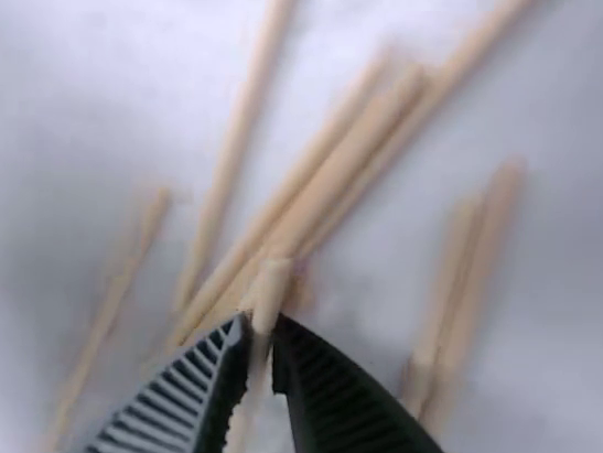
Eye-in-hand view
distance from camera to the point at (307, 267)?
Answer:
Roughly 140 mm.
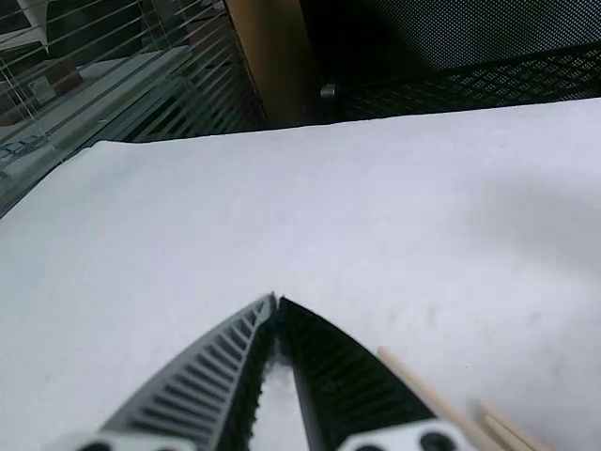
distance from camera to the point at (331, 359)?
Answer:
Roughly 104 mm.
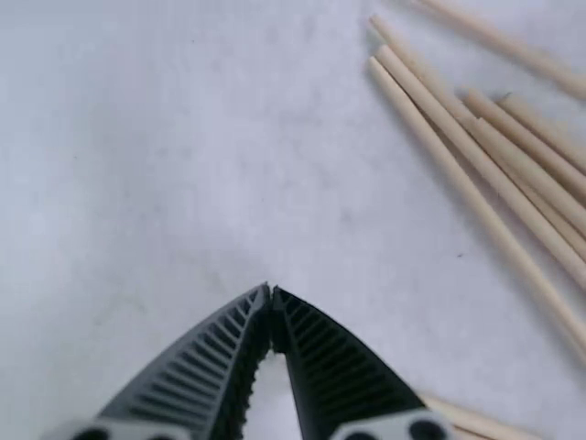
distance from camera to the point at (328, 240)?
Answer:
Roughly 167 mm.
